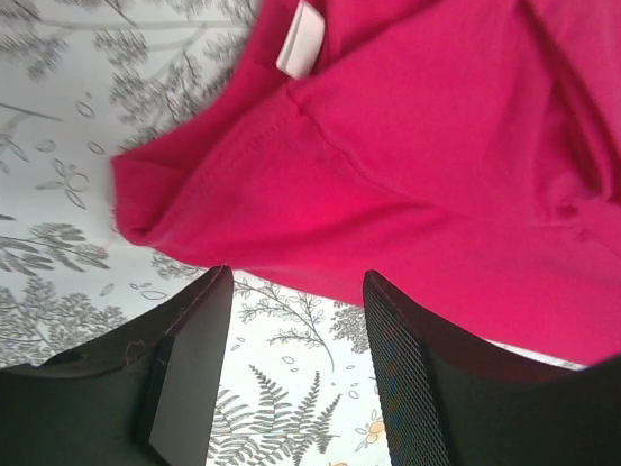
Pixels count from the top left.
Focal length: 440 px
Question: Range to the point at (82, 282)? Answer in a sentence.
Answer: It's about 19.1 cm away.

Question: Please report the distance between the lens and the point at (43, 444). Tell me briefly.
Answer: Somewhere near 4.8 cm.

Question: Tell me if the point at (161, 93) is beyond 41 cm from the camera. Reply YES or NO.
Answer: NO

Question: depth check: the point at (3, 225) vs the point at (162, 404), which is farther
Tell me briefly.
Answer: Probably the point at (3, 225).

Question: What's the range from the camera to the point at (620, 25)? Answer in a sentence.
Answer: I'd say 23.8 cm.

